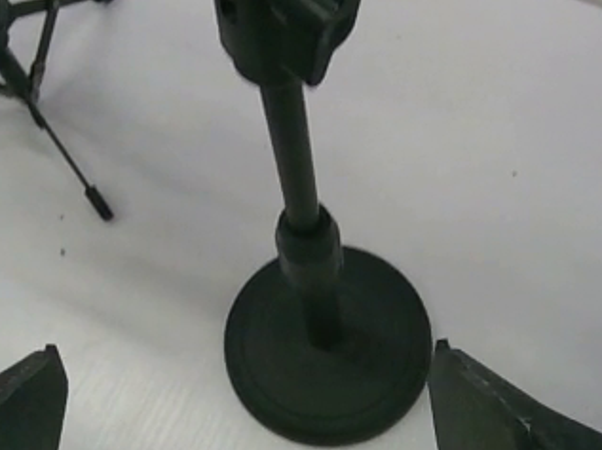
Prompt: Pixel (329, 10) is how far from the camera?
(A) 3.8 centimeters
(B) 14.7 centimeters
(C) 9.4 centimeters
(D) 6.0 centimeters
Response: (B)

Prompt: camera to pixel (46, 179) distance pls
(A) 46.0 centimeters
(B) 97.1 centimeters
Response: (A)

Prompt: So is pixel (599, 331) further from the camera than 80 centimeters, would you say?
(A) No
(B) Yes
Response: (A)

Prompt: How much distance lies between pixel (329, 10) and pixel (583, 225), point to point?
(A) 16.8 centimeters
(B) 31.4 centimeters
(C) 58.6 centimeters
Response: (B)

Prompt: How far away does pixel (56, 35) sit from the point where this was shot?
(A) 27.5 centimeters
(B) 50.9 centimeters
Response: (B)

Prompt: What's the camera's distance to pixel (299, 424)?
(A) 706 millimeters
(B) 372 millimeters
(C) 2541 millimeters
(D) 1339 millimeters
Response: (B)

